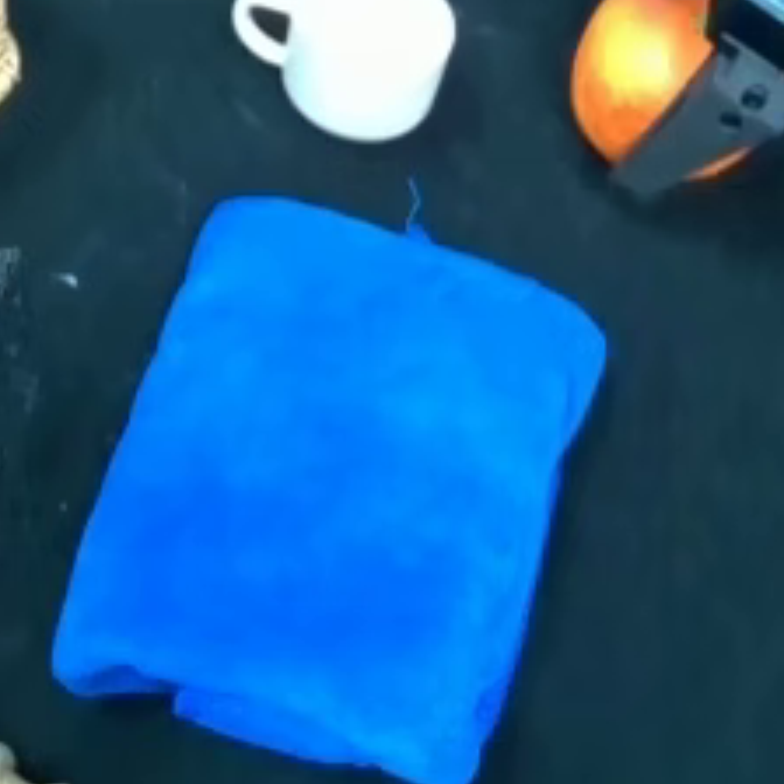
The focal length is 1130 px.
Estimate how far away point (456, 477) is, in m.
0.30
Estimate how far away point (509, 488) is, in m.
0.30
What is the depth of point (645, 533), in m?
0.34
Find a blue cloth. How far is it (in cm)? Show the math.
Position in the image: (323, 509)
Endpoints: (128, 431), (542, 551)
Span in the image = √((542 - 128)² + (551 - 431)²) = 431 px
Real span ≈ 11.5 cm
Depth = focal length × real span / span in the image = 1130 × 11.5 / 431 = 30.2 cm
